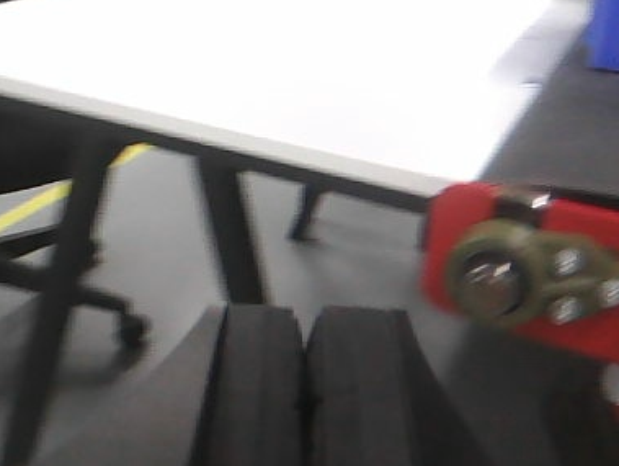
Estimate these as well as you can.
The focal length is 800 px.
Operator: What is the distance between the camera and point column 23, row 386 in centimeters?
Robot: 112.4
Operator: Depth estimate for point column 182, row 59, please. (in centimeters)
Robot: 89.6
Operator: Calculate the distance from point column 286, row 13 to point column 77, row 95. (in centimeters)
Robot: 44.6
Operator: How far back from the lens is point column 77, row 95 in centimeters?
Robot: 76.9
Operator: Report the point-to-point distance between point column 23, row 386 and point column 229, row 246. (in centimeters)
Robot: 39.8
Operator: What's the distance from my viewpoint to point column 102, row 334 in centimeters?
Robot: 163.1
